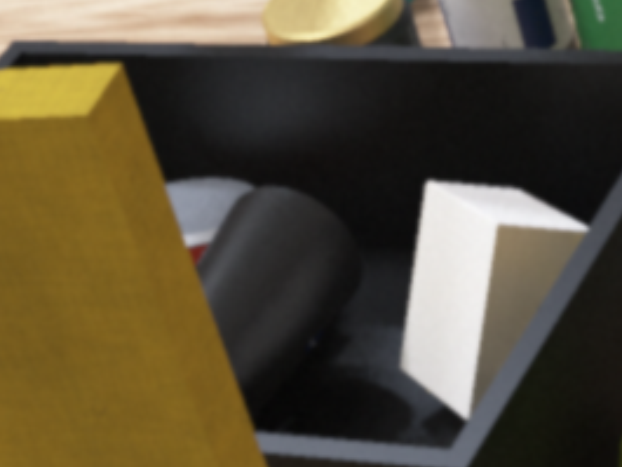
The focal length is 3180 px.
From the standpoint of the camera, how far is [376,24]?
163.9 cm

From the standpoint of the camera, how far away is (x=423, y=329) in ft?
4.813

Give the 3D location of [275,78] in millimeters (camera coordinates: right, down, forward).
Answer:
(-18, -77, 1582)

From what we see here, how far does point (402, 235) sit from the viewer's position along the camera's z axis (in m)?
1.610

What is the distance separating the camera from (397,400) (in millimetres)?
1511

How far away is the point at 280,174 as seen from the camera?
63.84 inches

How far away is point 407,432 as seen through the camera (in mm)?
1487

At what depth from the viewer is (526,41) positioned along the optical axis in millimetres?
1694

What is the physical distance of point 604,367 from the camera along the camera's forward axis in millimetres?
1367

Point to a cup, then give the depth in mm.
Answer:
[275, 280], 1466 mm
